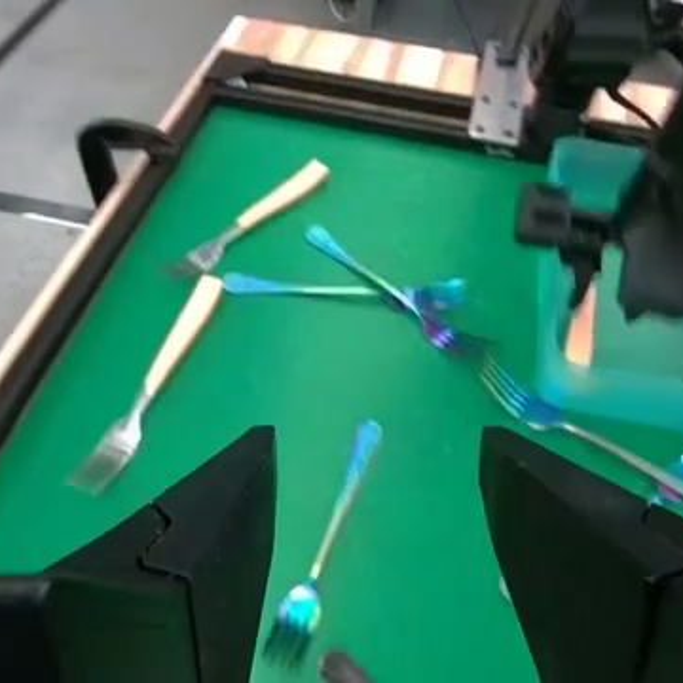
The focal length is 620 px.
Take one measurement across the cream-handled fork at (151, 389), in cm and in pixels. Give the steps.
Physical size ~ 19.5 cm
Endpoints: (86, 490), (221, 282)
Apparent size = sqrt((221 - 86)**2 + (490 - 282)**2) = 248 px
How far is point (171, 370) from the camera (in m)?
0.47
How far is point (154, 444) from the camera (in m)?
0.44
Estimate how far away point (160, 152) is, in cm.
59.6
